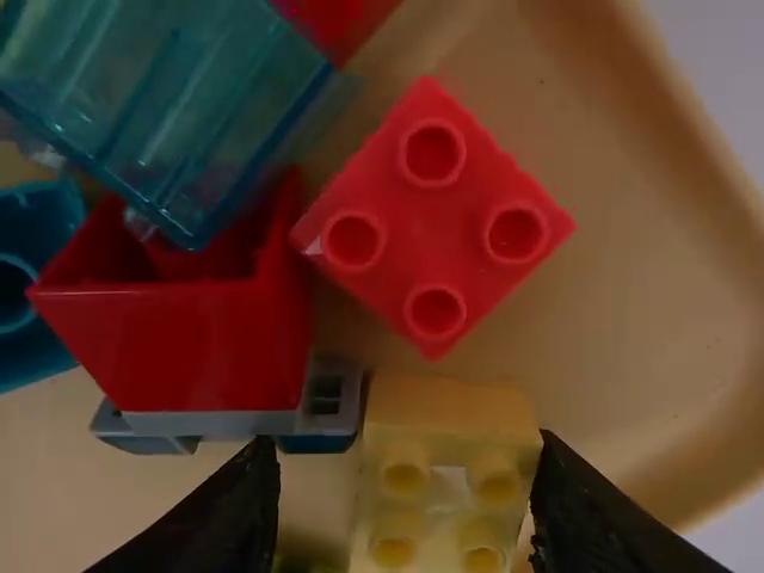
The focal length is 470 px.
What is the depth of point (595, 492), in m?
0.07
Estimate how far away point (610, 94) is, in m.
0.08
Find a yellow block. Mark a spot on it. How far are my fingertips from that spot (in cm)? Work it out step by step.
Where the fingertips would meet: pixel (394, 460), depth ≈ 9.5 cm
Yellow block: pixel (450, 416), depth ≈ 8.7 cm
Ahead = object depth - fingertip depth = 8.7 - 9.5 = -0.8 cm
Right of the fingertips ≈ 1.0 cm
Down from the fingertips ≈ -1.1 cm
Total distance = sqrt(ahead^2 + right^2 + down^2) = sqrt((-0.8)^2 + 1.0^2 + (-1.1)^2) = 1.7 cm
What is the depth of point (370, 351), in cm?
9.9
